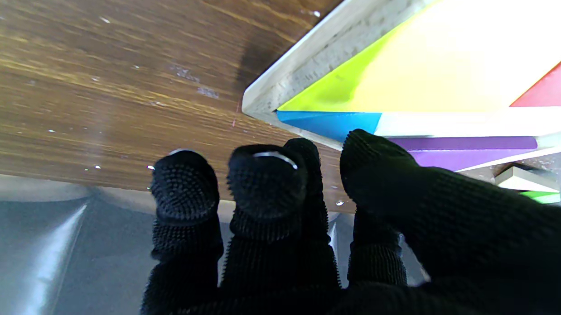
> What's the depth to point (79,56) in meters?
0.095 meters from the camera.
> Which has more distance from the camera: point (500,55) or point (50,186)?
Point (50,186) sits farther back.
> What's the z-distance of point (457,130) from the camera in meters?
0.131 meters from the camera.
> Tell me how far it is between point (26,254) and point (457,130). Give it in meters.
roughly 0.437 meters
> camera to point (196,45) distance pls
Give it in meters.
Its depth is about 0.088 meters.
> How far does the camera sit from point (26,254) in meters?
0.290 meters, roughly.
> Taking 0.49 meters as the threshold, is point (134,222) beyond it from the camera? True or false?
false
